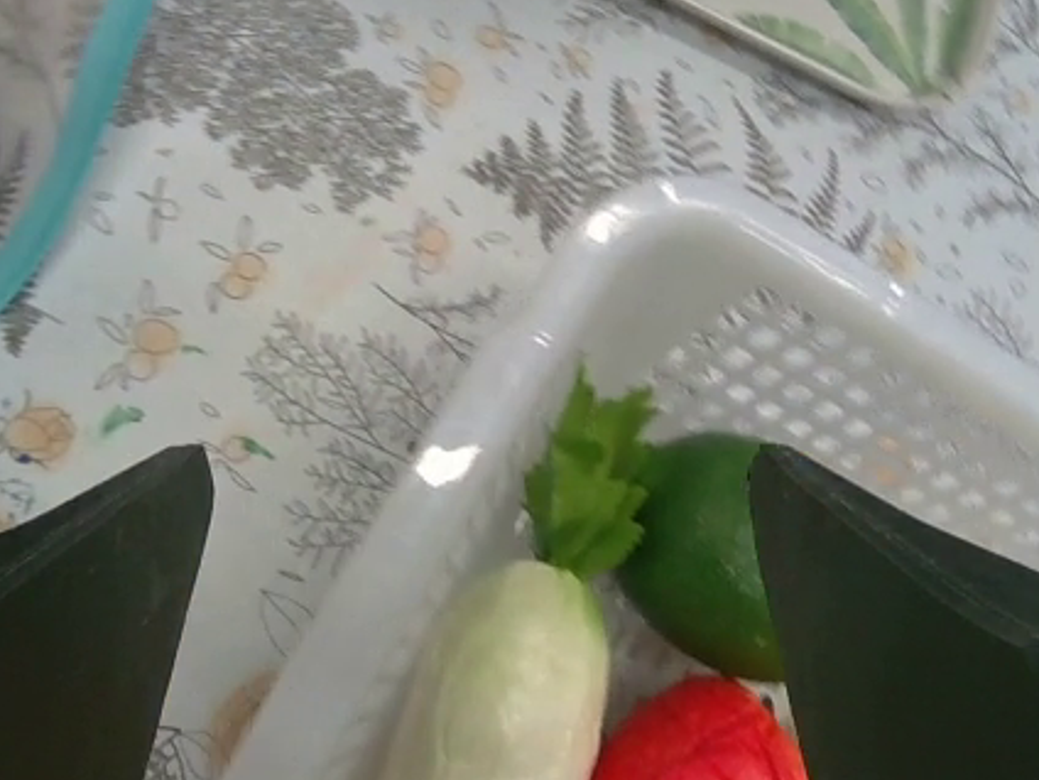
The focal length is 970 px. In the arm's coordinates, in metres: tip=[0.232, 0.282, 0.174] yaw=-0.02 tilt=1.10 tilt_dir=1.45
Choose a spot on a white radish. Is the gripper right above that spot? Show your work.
White radish: pixel (476, 751)
Where the gripper would land: (420, 494)
Gap right in the picture ≈ 0.021 m
Gap up in the picture ≈ -0.061 m
Picture right, in the arm's axes = (cos(yaw), sin(yaw)) = (cos(-0.02), sin(-0.02)) = (1.000, -0.020)
Picture up, in the arm's axes = (-sin(yaw), cos(yaw)) = (0.020, 1.000)
Move = gap right × picture right + gap up × picture up = 0.021 × (1.000, -0.020) + (-0.061) × (0.020, 1.000) = (0.020, -0.061) m
Goal = tip + move = (0.232, 0.282) + (0.020, -0.061) = (0.252, 0.221) m
Distance to move = √(0.020² + (-0.061)²) = 0.064 m
Lined up (within 0.02 m)? 0.064 ≥ 0.02, so no
